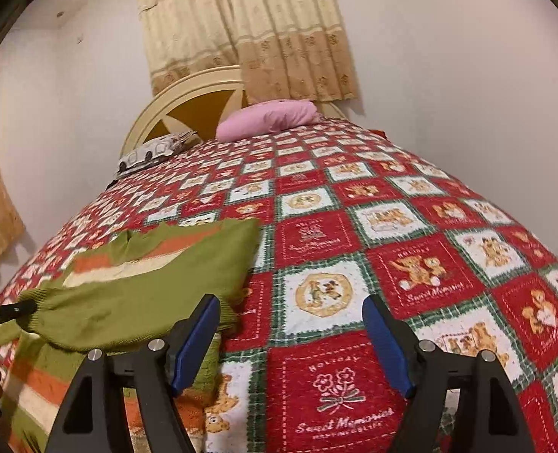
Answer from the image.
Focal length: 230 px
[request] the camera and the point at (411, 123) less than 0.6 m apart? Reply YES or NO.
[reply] NO.
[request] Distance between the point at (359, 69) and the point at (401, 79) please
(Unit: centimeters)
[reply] Around 34.4 cm.
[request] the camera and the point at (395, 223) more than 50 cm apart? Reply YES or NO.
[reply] NO.
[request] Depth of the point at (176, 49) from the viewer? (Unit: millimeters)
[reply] Around 1276 mm.
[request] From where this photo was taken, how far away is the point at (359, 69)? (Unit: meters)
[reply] Around 1.334 m.
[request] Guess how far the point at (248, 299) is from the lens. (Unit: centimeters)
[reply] Around 19.2 cm.
